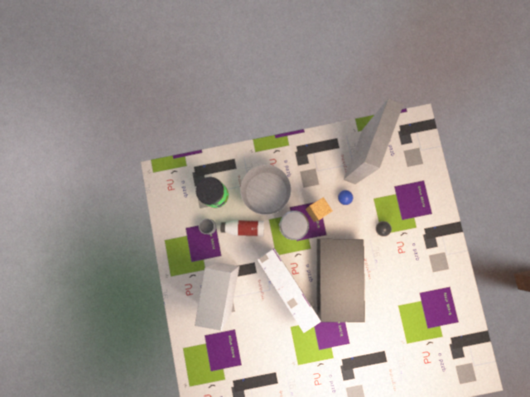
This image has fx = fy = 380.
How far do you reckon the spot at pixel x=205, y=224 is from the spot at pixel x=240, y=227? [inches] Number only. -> 4.3
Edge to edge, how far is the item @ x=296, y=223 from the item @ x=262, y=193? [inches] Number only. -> 0.6
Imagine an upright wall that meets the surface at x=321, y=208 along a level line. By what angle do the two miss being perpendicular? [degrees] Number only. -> 0
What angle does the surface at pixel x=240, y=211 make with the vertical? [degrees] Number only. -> 90
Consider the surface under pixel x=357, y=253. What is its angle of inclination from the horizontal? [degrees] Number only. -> 0
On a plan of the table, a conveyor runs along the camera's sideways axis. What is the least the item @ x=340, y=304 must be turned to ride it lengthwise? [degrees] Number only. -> 89
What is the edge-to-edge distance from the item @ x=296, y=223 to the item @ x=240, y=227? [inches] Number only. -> 1.7
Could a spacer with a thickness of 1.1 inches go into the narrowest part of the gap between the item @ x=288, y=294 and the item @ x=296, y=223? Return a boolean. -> True
